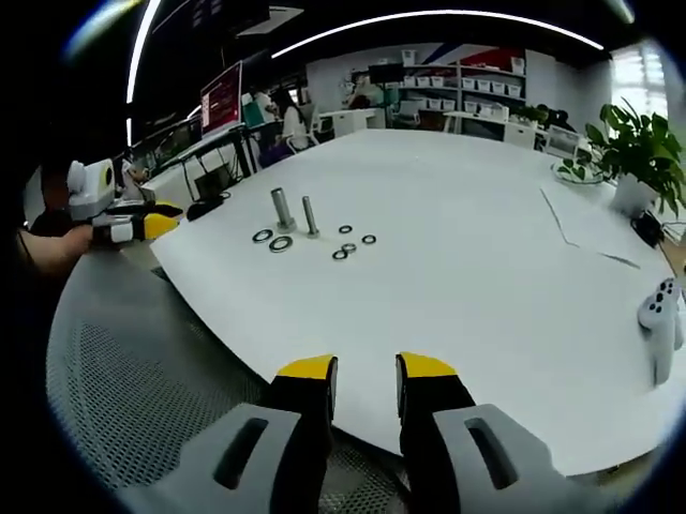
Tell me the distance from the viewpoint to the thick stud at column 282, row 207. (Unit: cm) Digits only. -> 32.0
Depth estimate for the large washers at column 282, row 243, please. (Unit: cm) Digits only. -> 31.6
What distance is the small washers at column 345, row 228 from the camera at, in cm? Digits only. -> 32.6
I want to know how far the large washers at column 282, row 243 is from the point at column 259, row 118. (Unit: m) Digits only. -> 1.871
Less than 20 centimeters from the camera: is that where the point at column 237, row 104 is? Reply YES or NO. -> NO
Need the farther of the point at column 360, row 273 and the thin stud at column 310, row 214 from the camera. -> thin stud at column 310, row 214
